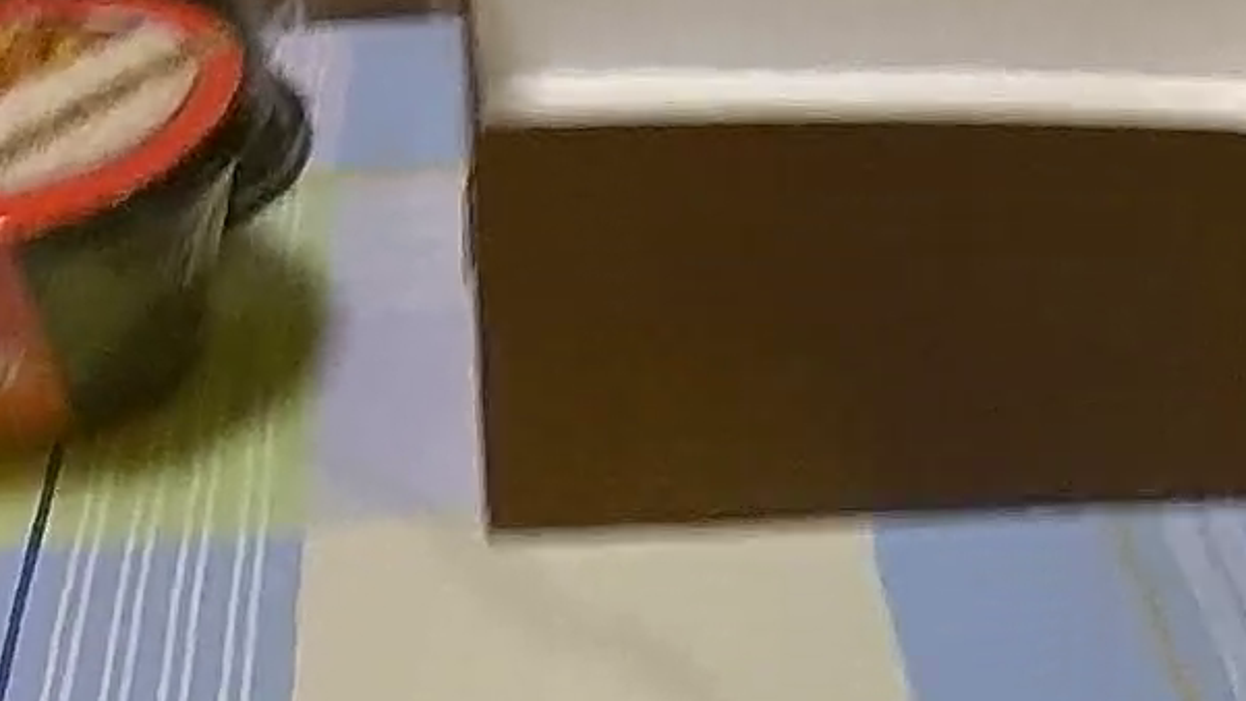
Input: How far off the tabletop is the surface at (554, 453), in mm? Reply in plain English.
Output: Its height is 28 mm.
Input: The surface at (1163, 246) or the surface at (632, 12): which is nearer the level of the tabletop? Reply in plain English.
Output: The surface at (632, 12) is lower.
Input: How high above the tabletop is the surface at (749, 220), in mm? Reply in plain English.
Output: It's 93 mm up.
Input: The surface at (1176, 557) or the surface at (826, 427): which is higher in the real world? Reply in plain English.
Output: It's the surface at (826, 427).
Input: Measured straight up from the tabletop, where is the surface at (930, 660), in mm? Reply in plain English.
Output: It's 0 mm up.
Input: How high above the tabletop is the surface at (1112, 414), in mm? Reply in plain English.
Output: It's 34 mm up.
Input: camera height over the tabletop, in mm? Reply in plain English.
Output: It's 276 mm up.
